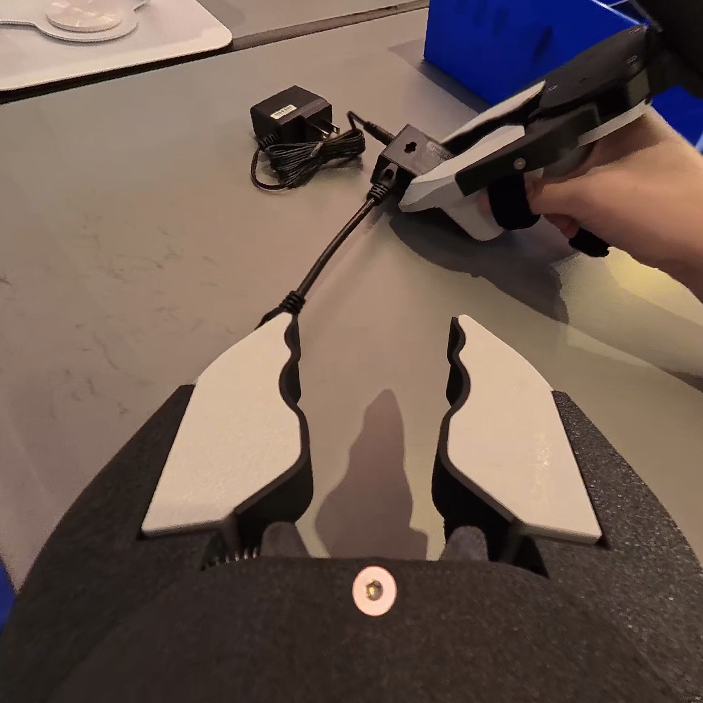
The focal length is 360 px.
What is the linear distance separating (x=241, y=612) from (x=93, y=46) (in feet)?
1.56

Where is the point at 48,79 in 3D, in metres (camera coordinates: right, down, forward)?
(-0.245, -0.224, 0.307)

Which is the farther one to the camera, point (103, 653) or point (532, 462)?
point (532, 462)

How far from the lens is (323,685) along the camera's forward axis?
1.69 inches

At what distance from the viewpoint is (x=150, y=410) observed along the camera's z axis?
0.19m

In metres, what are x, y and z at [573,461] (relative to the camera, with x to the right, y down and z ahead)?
(0.046, 0.022, 0.071)

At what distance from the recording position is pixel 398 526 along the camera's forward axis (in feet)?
0.57

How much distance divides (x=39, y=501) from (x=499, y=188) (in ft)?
0.91

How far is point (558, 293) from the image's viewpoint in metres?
0.24

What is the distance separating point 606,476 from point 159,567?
8.0cm

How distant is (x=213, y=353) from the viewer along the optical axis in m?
0.21

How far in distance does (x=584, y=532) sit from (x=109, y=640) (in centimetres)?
7.0

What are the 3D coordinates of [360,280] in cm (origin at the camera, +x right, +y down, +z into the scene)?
(0.8, -4.9, 23.9)

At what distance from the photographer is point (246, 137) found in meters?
0.30

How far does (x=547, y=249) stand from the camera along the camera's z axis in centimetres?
26.2

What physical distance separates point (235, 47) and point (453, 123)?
23.7cm

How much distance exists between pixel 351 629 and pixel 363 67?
0.46m

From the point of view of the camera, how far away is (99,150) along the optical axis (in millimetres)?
279

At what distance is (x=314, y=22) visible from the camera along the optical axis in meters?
0.40
